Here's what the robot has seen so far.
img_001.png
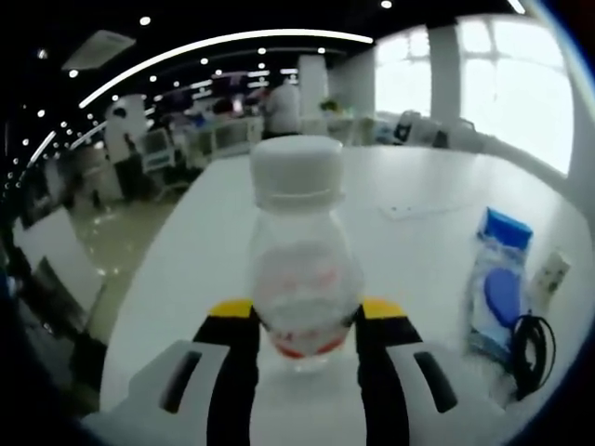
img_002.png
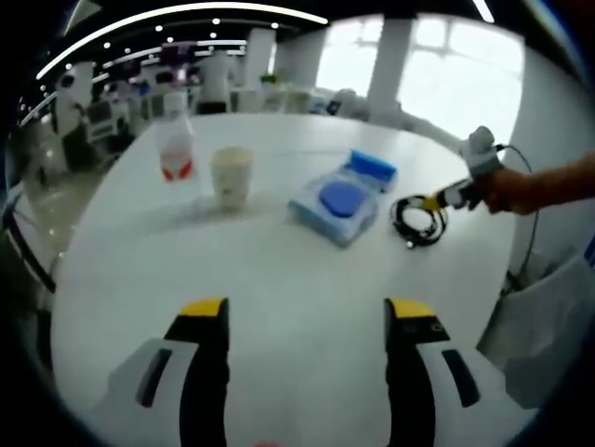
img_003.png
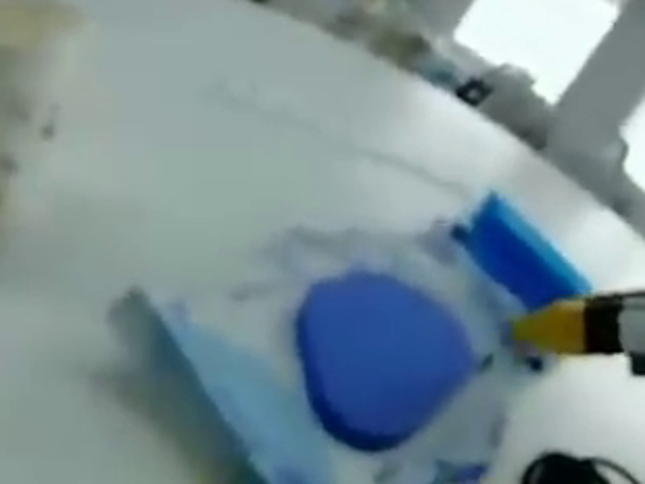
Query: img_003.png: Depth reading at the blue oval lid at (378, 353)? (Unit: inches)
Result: 6.7
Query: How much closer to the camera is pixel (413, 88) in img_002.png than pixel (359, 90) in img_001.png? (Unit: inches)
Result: 82.3
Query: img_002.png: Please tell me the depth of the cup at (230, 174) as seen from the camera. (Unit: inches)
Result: 9.7
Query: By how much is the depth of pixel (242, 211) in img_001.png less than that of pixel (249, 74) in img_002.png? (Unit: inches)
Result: 142.3
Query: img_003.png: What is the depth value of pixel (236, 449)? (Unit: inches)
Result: 4.3
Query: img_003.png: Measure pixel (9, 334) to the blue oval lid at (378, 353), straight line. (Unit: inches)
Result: 5.3
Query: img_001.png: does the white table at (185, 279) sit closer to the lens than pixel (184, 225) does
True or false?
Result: True
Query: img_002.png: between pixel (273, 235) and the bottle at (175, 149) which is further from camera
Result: pixel (273, 235)
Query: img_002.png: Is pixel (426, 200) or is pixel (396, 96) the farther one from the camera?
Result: pixel (396, 96)
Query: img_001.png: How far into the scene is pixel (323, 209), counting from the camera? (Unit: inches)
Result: 2.4
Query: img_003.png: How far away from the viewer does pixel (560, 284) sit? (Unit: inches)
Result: 11.1
